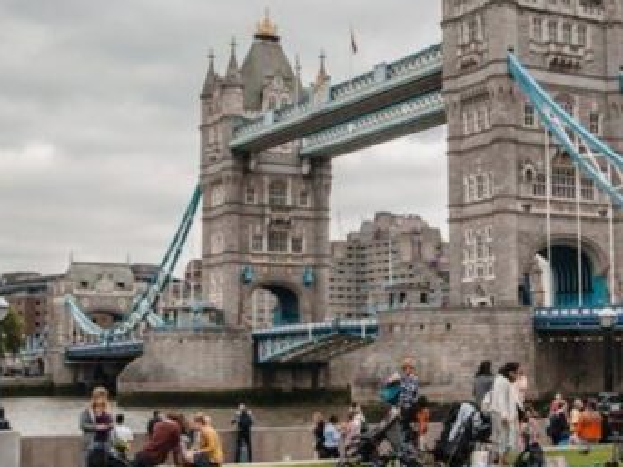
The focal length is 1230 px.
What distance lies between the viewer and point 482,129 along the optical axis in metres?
60.9

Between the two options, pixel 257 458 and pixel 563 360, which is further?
pixel 563 360

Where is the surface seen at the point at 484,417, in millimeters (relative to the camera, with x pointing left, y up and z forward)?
(-2340, -2488, 16579)

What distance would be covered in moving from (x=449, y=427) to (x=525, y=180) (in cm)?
4494

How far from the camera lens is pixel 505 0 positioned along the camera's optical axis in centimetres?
5920

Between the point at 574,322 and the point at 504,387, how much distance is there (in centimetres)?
3633

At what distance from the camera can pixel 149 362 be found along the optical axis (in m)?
75.7

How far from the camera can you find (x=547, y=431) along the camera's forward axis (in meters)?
24.3

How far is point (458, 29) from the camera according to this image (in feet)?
204

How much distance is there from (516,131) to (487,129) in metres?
1.62

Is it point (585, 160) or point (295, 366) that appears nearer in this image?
point (585, 160)

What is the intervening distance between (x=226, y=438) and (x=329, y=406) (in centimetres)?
5170

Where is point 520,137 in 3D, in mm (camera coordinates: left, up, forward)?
(-10217, 4715, 59559)

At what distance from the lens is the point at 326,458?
68.4 ft

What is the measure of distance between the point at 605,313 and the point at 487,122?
36.9m

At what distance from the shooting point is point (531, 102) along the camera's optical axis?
59367 millimetres

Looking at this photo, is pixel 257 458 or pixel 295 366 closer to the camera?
pixel 257 458

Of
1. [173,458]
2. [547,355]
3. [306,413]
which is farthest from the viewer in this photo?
[306,413]

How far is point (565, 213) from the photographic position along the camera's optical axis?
60.6 meters

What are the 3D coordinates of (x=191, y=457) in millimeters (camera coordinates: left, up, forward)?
(1782, -3350, 18742)

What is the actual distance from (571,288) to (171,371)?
2524cm

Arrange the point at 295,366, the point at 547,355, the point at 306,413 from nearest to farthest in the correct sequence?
the point at 547,355
the point at 306,413
the point at 295,366

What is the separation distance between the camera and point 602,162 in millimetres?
60297
